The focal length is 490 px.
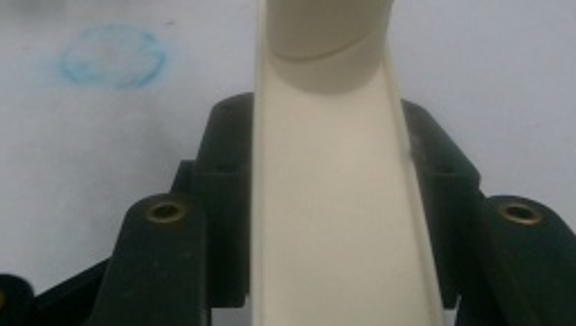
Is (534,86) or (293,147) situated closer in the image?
(293,147)

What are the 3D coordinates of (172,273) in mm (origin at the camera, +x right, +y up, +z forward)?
(-14, -13, 61)

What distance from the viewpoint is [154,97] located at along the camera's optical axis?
0.22 m

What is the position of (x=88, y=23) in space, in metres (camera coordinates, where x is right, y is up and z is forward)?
(-0.101, 0.071, 0.240)

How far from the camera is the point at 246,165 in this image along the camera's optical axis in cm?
8.5

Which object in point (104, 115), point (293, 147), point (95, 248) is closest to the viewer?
point (293, 147)

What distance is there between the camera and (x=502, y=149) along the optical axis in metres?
0.22

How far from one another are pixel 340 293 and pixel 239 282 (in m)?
0.02

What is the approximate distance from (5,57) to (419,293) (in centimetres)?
22.2

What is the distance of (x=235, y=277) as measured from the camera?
8.0 centimetres

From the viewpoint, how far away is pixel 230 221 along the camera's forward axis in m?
0.08

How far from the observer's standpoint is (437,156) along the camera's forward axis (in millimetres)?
87

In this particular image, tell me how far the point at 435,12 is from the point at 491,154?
101 mm

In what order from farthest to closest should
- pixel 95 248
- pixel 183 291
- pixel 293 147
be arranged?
pixel 95 248 > pixel 293 147 > pixel 183 291

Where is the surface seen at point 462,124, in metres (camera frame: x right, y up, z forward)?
(0.080, 0.018, 0.226)

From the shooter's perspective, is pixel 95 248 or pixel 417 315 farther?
pixel 95 248

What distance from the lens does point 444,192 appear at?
81 millimetres

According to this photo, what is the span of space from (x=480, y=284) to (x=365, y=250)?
17 mm

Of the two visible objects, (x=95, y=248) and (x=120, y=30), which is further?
(x=120, y=30)

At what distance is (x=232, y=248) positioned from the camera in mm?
80

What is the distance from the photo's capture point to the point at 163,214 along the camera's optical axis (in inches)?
2.93

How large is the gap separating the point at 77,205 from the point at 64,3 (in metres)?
0.13

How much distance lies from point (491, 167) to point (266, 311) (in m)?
0.17
